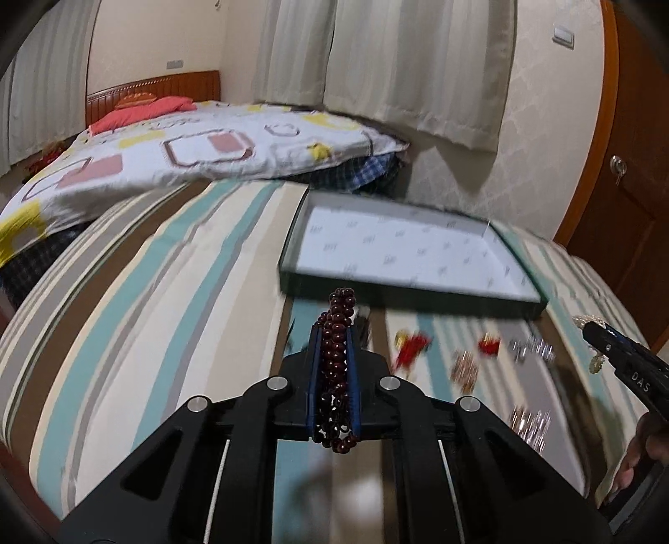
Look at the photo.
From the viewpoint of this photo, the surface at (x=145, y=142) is 54.4 cm away.
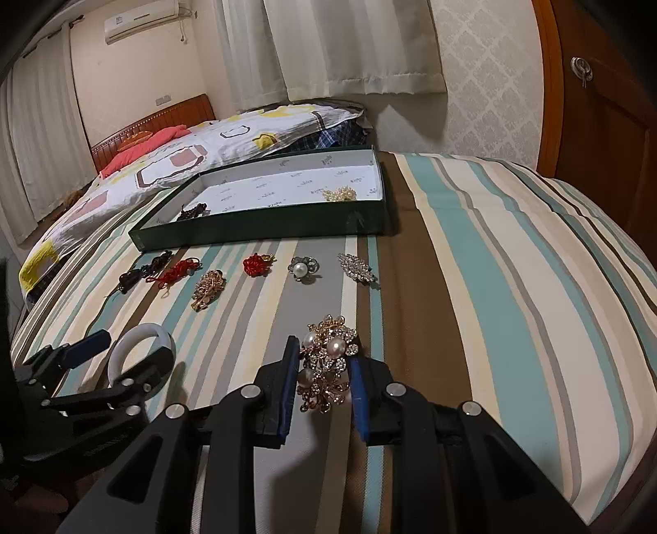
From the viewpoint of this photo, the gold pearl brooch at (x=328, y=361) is 11.1 cm away.
